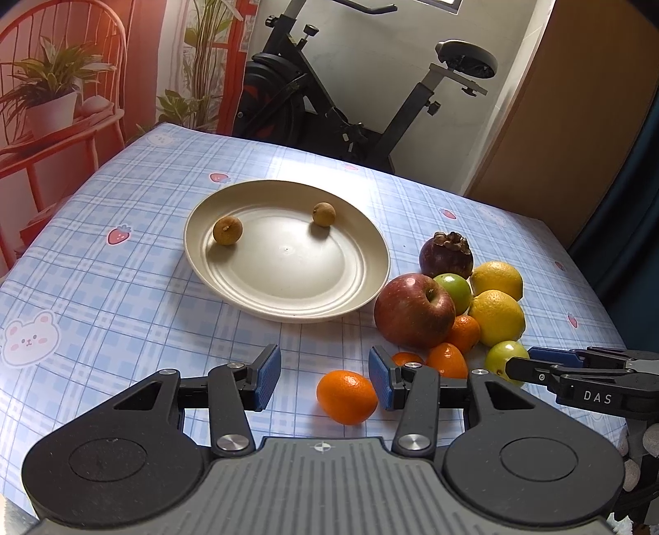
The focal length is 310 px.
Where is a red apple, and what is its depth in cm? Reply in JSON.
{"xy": [415, 311], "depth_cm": 21.9}
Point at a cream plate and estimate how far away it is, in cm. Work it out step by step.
Pixel: (291, 270)
Opposite edges: (185, 226), (387, 277)
Span in pixels = √((387 - 185)² + (277 - 226)²) = 208 px
Physical span ≈ 19.1 cm
Depth = focal length · physical span / span in pixels = 310 · 19.1 / 208 = 28.5 cm
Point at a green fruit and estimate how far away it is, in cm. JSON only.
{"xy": [458, 288], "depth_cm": 27.0}
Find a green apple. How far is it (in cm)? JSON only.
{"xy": [502, 352], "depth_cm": 23.1}
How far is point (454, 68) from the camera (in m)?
0.733
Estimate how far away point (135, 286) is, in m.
0.230
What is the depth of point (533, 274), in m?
0.414
